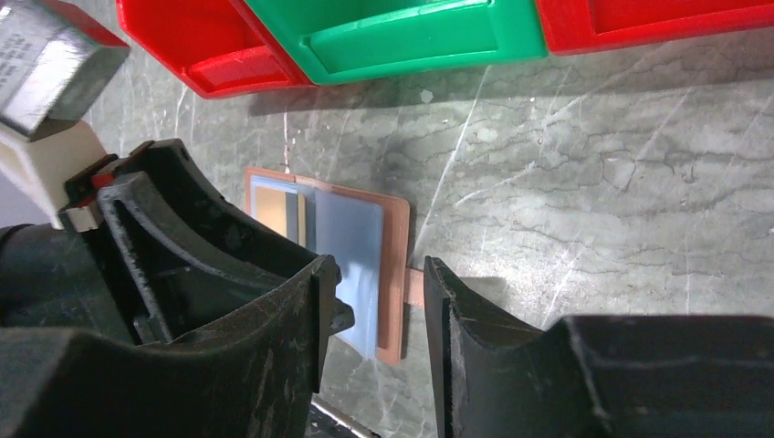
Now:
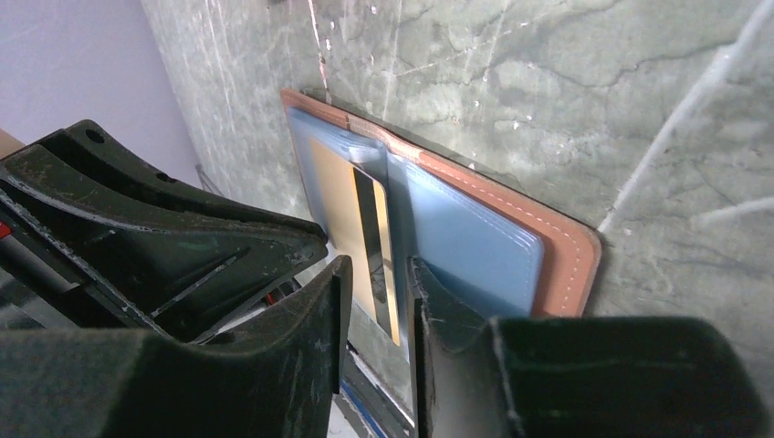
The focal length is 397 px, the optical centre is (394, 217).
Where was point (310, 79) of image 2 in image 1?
[274, 159]
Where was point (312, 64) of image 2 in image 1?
[278, 151]
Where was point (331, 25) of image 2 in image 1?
[298, 131]
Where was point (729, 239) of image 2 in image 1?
[463, 210]
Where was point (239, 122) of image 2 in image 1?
hidden
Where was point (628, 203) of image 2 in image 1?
[435, 203]
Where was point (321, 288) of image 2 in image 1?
on the gripper
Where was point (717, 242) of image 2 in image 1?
[460, 212]
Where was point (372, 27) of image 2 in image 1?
[325, 135]
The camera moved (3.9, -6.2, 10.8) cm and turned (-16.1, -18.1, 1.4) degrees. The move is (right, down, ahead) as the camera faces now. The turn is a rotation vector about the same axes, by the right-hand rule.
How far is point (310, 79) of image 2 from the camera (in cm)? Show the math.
In image 1: (274, 159)
Lens distortion: small
Without the rotation = (274, 159) rotated by (16.1, 18.1, -1.4) degrees = (396, 43)
Disparity in x = 396 − 310 = 86 px
Pixels from centre = 396 − 394 = 2 px
Depth = (focal length × move right − pixels from centre × move ahead) ÷ disparity = (397 × 3.9 − 2 × 10.8) ÷ 86 = (1548.3 − 21.6) ÷ 86 = 1526.7 ÷ 86 = 17.8 cm
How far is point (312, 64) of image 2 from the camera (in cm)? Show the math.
In image 1: (278, 151)
Lens distortion: small
Without the rotation = (278, 151) rotated by (16.1, 18.1, -1.4) degrees = (400, 34)
Disparity in x = 400 − 312 = 88 px
Pixels from centre = 400 − 394 = 6 px
Depth = (focal length × move right − pixels from centre × move ahead) ÷ disparity = (397 × 3.9 − 6 × 10.8) ÷ 88 = (1548.3 − 64.8) ÷ 88 = 1483.5 ÷ 88 = 16.9 cm
